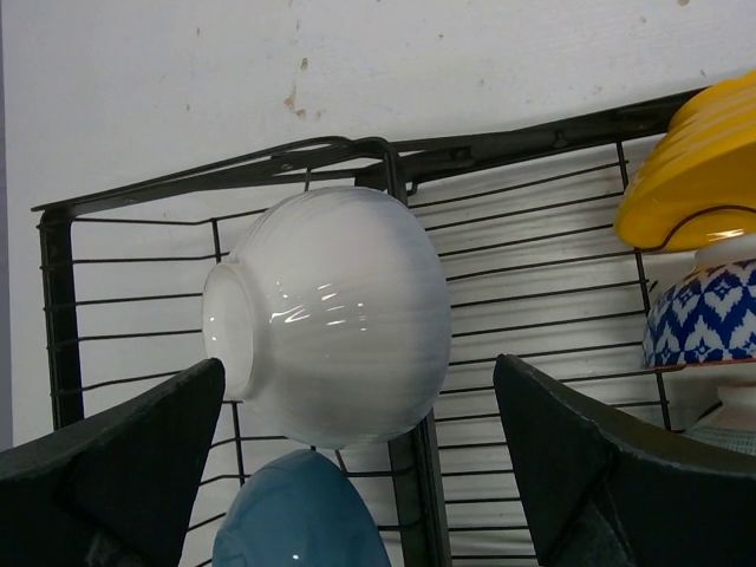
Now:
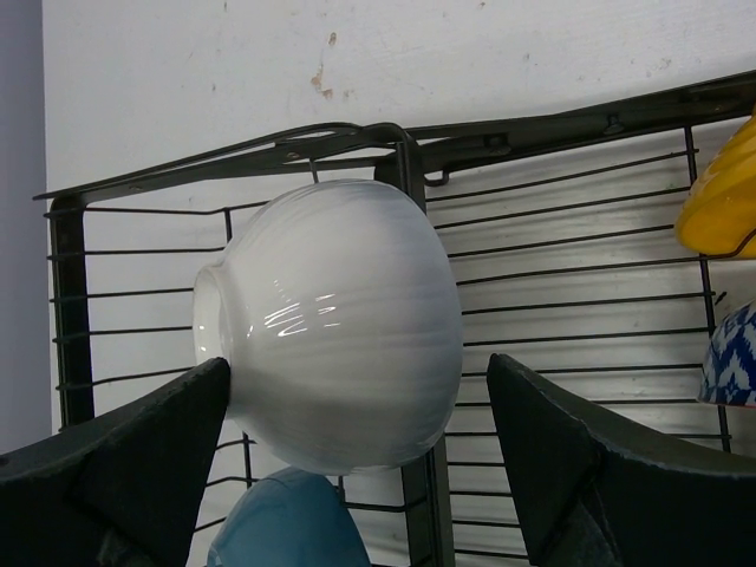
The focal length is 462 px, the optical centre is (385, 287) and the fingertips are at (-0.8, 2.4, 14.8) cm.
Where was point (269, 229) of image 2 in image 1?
[279, 229]
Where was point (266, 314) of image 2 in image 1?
[285, 302]
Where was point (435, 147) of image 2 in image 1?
[411, 159]
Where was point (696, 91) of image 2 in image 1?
[624, 112]
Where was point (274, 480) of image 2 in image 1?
[273, 467]
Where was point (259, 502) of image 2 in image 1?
[264, 486]
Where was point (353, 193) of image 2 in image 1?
[350, 196]
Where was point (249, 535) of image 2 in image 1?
[260, 515]
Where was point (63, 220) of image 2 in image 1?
[53, 231]
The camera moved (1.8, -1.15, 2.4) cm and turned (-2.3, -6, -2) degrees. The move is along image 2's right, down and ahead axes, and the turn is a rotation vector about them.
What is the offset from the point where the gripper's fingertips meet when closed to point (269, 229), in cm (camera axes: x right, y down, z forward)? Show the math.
In image 1: (279, 229)
Lens distortion: small
Corrected for the turn = (279, 229) rotated by (2.3, 6, 2) degrees = (331, 208)
Shift in x = 331 - 269 = 62 px
Pixels from centre = 331 - 385 = -54 px
Depth = (focal length · move right - pixels from centre · move ahead) / shift = (462 · 1.8 - (-54) · 2.4) / 62 = (831.6 - (-129.6)) / 62 = 961.2 / 62 = 15.5 cm
Right of the camera = (x - centre x) · depth / focal length = (269 - 385) · 15.5 / 462 = -3.9 cm
Down from the camera = (y - centre y) · depth / focal length = (229 - 287) · 15.5 / 462 = -1.9 cm
From the fingertips = (right, down, depth) - fingertips = (-3.9, -1.9, 15.5) - (-0.8, 2.4, 14.8) = (-3.1, -4.3, 0.7) cm
Between the fingers? no
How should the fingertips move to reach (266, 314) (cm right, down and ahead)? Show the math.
In image 1: (285, 302)
Lens distortion: small
Corrected for the turn = (285, 302) rotated by (2.3, 6, 2) degrees = (335, 281)
Shift in x = 335 - 266 = 69 px
Pixels from centre = 335 - 385 = -50 px
Depth = (focal length · move right - pixels from centre · move ahead) / shift = (462 · 1.8 - (-50) · 2.4) / 69 = (831.6 - (-120)) / 69 = 951.6 / 69 = 13.8 cm
Right of the camera = (x - centre x) · depth / focal length = (266 - 385) · 13.8 / 462 = -3.6 cm
Down from the camera = (y - centre y) · depth / focal length = (314 - 287) · 13.8 / 462 = 0.8 cm
From the fingertips = (right, down, depth) - fingertips = (-3.6, 0.8, 13.8) - (-0.8, 2.4, 14.8) = (-2.8, -1.6, -1.0) cm
Between the fingers? maybe
